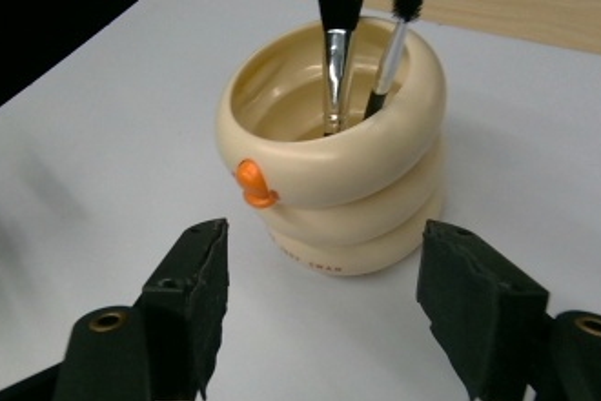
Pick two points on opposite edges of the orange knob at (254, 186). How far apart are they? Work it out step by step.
Real size ≈ 2.1 cm
Endpoints: (239, 165), (268, 207)
Apparent size = √((268 - 239)² + (207 - 165)²) = 51 px
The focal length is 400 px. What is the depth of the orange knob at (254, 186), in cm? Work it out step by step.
Distance from the camera = focal length × real size / apparent size = 400 × 2.1 / 51 = 16.5 cm
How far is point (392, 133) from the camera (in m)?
0.14
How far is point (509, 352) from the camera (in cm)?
7.1
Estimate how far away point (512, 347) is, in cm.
7.1
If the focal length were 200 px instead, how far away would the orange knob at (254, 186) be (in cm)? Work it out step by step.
Distance from the camera = focal length × real size / apparent size = 200 × 2.1 / 51 = 8.2 cm
